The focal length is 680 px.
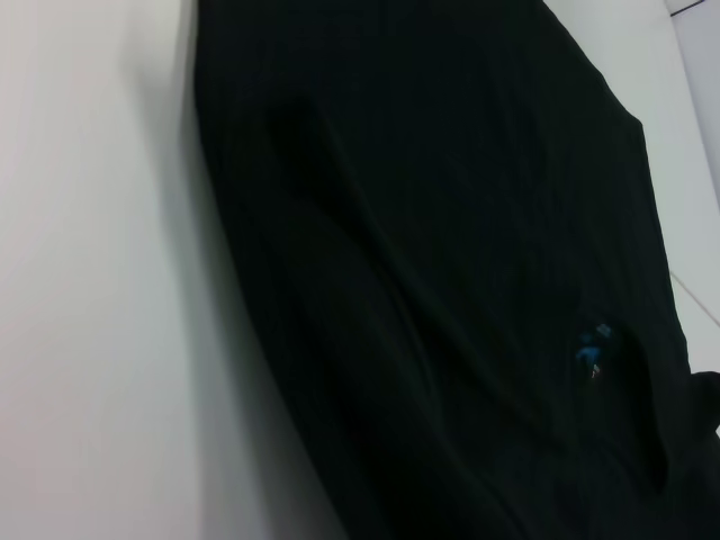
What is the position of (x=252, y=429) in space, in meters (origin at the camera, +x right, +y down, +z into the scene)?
(-0.027, 0.043, 0.189)

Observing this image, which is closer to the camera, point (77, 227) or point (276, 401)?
point (77, 227)

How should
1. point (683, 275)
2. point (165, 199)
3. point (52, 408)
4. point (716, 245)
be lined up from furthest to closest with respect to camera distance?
point (716, 245), point (683, 275), point (165, 199), point (52, 408)

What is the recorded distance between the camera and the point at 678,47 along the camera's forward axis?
3.340ft

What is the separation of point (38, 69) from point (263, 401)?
4.07 inches

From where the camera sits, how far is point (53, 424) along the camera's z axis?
14.6 cm

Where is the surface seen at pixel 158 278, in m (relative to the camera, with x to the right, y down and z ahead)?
(-0.050, 0.001, 0.177)

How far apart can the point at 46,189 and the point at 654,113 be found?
728mm

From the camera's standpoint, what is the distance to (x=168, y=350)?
6.84 inches

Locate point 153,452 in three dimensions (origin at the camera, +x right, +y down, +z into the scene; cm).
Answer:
(-4.7, 4.2, 16.3)

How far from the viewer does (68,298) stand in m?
0.156

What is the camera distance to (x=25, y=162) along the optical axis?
0.157 m

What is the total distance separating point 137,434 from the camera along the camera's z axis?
161mm

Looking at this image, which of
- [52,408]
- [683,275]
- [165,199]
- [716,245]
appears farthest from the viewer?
[716,245]

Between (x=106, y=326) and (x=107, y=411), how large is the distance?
0.77 inches

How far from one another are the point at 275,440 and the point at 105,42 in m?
0.118

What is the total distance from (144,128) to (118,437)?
0.270ft

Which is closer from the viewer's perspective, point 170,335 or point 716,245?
point 170,335

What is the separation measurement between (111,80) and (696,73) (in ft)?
3.330

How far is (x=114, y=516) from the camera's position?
0.496ft

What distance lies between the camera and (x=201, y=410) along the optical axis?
177mm

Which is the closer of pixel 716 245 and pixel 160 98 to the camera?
pixel 160 98

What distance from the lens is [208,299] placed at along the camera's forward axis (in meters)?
0.189
